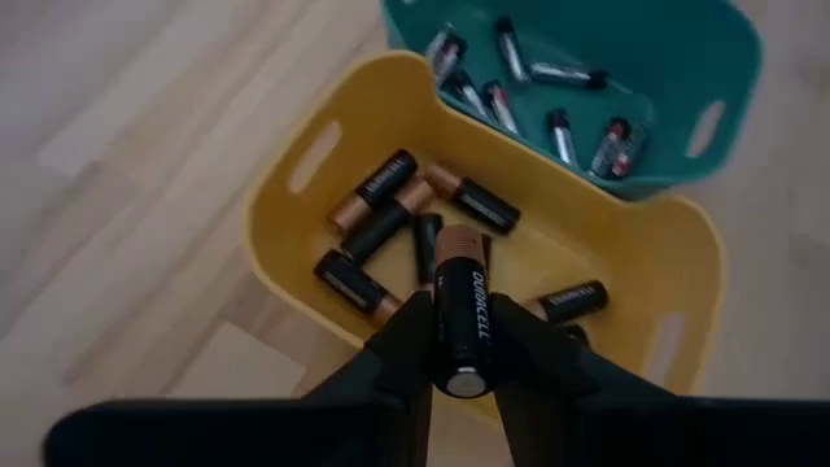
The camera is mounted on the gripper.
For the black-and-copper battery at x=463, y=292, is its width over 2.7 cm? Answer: No
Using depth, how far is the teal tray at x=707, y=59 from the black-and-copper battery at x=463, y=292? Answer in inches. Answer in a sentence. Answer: Measured point to point, the teal tray at x=707, y=59 and the black-and-copper battery at x=463, y=292 are 7.6 in apart.
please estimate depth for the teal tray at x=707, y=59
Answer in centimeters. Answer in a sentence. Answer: The z-distance from the camera to the teal tray at x=707, y=59 is 20.0 cm.
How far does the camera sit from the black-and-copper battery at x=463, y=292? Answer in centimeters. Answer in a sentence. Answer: In camera coordinates, the black-and-copper battery at x=463, y=292 has a depth of 9.7 cm.
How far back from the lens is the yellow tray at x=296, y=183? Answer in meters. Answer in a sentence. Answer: In camera coordinates, the yellow tray at x=296, y=183 has a depth of 0.158 m.
